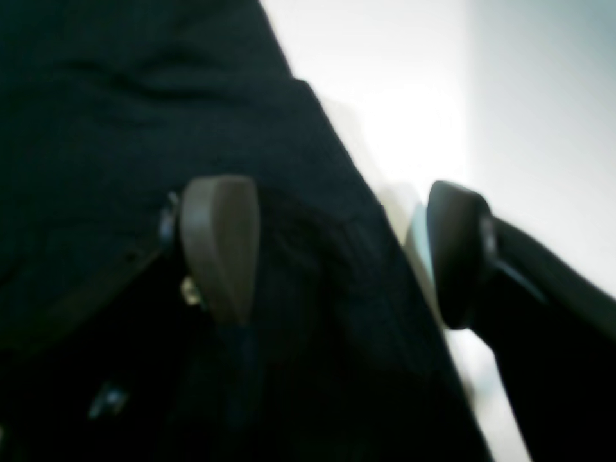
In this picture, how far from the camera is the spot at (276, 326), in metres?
0.100
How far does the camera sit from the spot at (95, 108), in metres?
0.121
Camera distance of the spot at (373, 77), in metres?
0.128
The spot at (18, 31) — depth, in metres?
0.130
